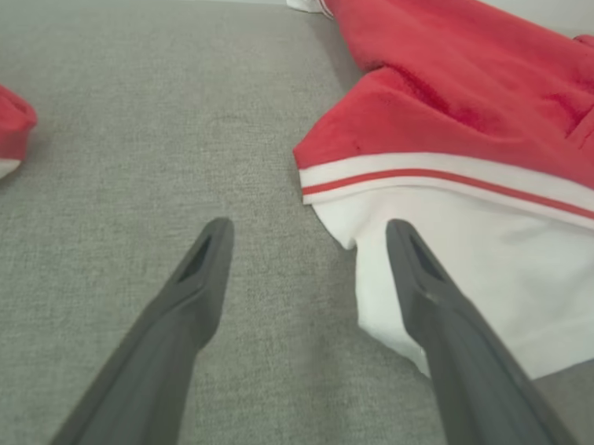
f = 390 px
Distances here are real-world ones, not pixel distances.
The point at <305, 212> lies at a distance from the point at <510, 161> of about 0.093 m.
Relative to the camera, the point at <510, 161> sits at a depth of 0.165 m.
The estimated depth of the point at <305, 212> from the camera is 0.181 m.
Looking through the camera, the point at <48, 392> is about 0.124 m away.
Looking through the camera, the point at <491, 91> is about 0.180 m away.
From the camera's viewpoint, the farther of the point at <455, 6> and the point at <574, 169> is the point at <455, 6>.
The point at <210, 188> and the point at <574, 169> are 0.163 m apart.
